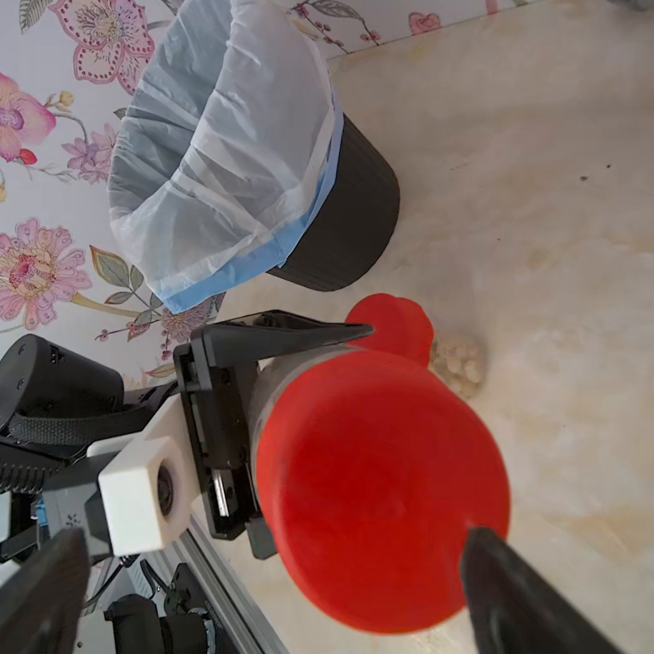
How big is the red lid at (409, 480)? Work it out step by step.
True size ≈ 6.1 cm
Edge pixels: (274, 535), (496, 446)
Apparent size = √((496 - 274)² + (535 - 446)²) = 239 px
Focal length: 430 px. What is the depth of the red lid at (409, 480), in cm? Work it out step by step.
Distance from the camera = focal length × true size / apparent size = 430 × 6.1 / 239 = 11.0 cm
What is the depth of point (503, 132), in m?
0.45
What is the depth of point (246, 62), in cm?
33.0
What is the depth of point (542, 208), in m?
0.40
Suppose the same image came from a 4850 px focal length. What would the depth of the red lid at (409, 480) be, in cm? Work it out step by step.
Distance from the camera = focal length × true size / apparent size = 4850 × 6.1 / 239 = 123.8 cm
